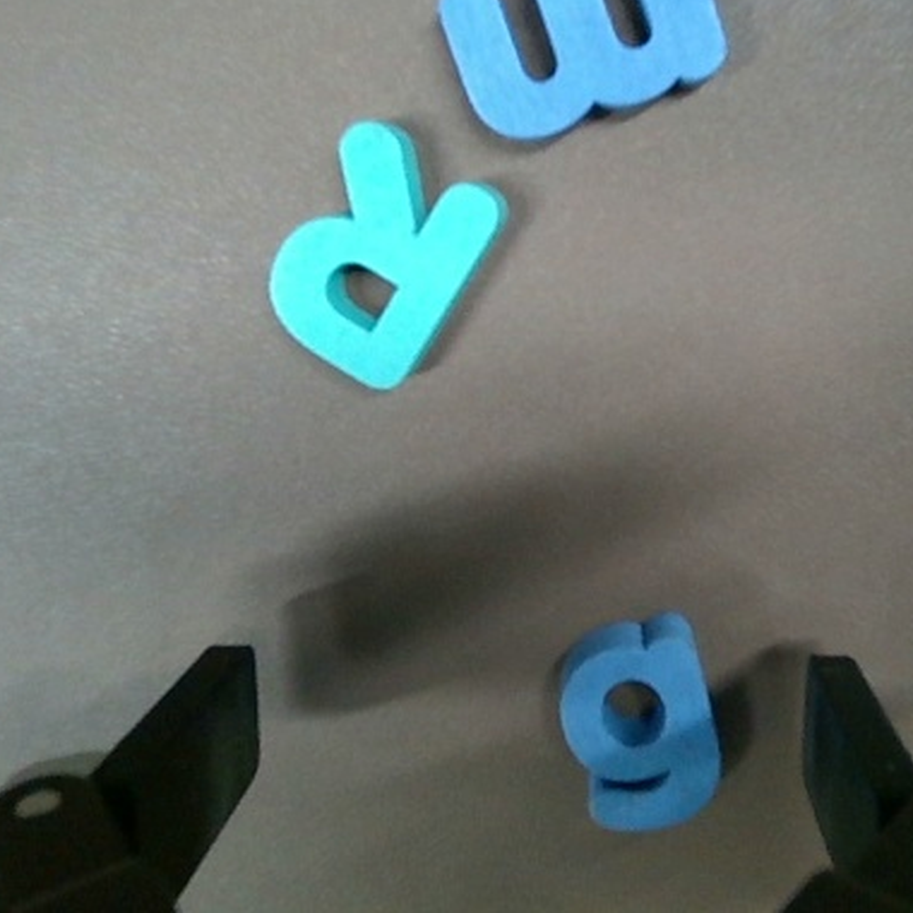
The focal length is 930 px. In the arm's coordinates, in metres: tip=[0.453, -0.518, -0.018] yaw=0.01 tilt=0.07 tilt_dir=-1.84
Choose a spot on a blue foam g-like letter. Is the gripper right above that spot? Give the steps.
Blue foam g-like letter: at (657, 762)
Spot straight below the gripper: (532, 698)
Gap right in the image ≈ 0.021 m
Gap up in the image ≈ -0.002 m
Image right, in the arm's axes = (cos(yaw), sin(yaw)) = (cos(0.01), sin(0.01)) = (1.000, 0.010)
Image up, in the arm's axes = (-sin(yaw), cos(yaw)) = (-0.010, 1.000)
Move = gap right × image right + gap up × image up = 0.021 × (1.000, 0.010) + (-0.002) × (-0.010, 1.000) = (0.021, -0.002) m
Goal = tip + move = (0.453, -0.518) + (0.021, -0.002) = (0.474, -0.520) m
Distance to move = √(0.021² + (-0.002)²) = 0.021 m
Lined up (within 0.02 m)? 0.021 ≥ 0.02, so no
